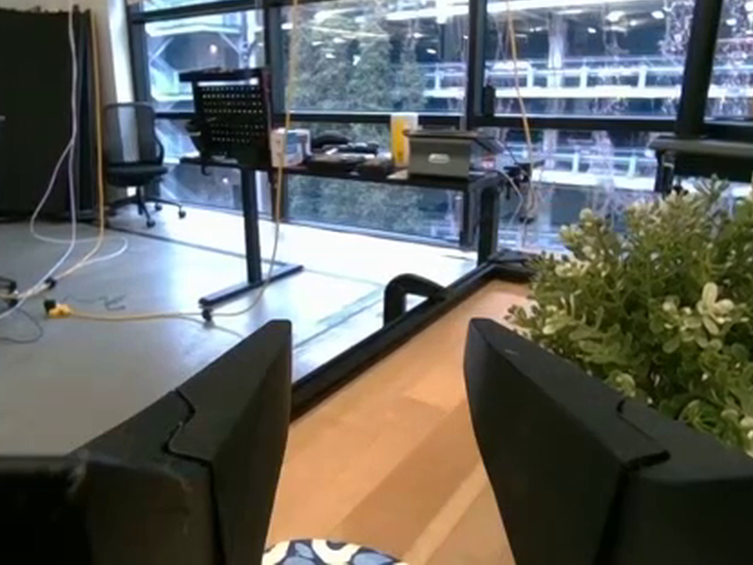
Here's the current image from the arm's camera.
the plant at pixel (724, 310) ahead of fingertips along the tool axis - 4 inches
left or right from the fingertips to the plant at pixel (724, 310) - Right
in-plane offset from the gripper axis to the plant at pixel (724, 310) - Right: 6 inches / down: 2 inches
